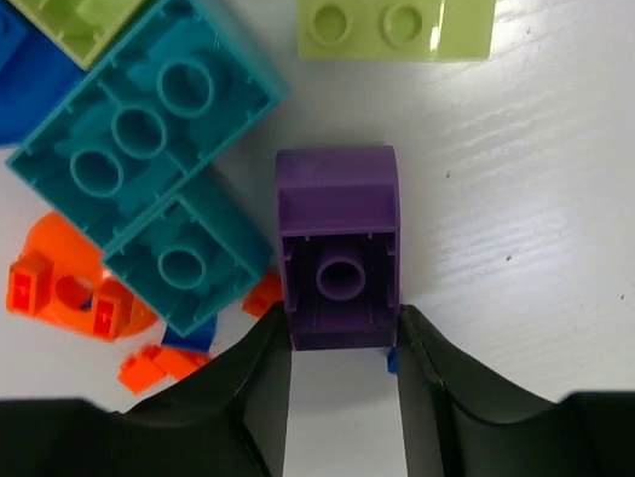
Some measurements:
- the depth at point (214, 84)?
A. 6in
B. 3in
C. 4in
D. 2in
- C
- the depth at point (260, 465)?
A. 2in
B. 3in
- B
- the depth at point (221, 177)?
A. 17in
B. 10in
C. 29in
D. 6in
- D
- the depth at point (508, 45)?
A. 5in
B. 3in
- A
